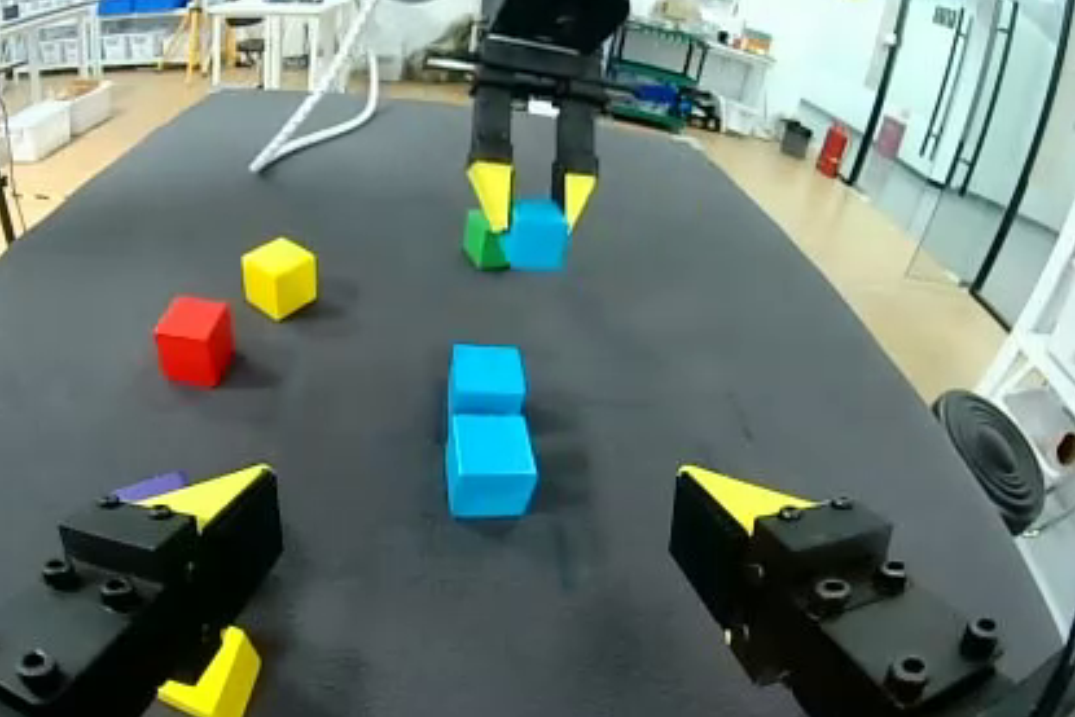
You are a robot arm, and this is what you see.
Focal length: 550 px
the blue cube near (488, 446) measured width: 3.2 centimeters
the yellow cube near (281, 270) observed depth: 27.4 centimeters
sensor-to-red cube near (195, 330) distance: 22.3 centimeters
